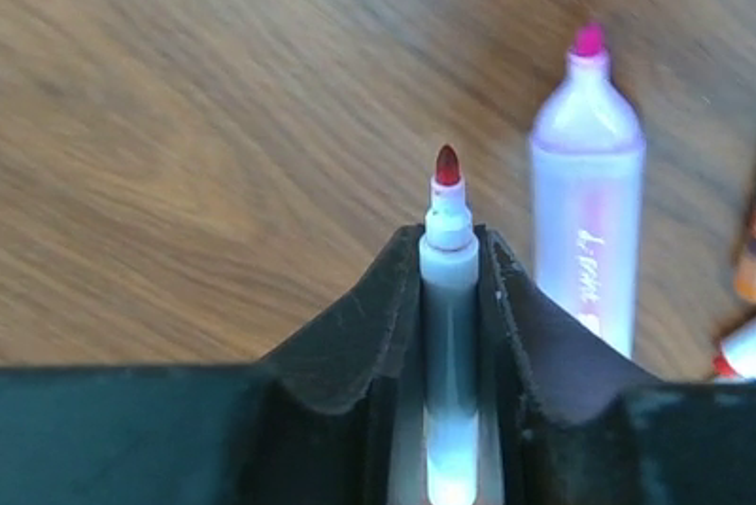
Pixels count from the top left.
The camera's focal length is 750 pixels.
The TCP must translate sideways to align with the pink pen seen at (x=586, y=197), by 2.9 cm right.
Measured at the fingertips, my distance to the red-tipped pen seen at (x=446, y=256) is 3.4 cm.
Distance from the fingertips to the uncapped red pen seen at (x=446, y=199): 3.5 cm.
